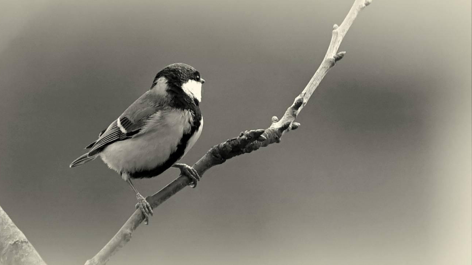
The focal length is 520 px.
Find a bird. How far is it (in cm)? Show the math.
Pixel: (154, 131)
Opposite edges: (119, 173), (198, 72)
Span in the image = √((198 − 119)² + (173 − 72)²) = 128 px
Real span ≈ 8.7 cm
Depth = focal length × real span / span in the image = 520 × 8.7 / 128 = 35.3 cm
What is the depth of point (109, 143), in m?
0.370
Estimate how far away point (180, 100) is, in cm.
34.7
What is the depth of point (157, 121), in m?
0.351
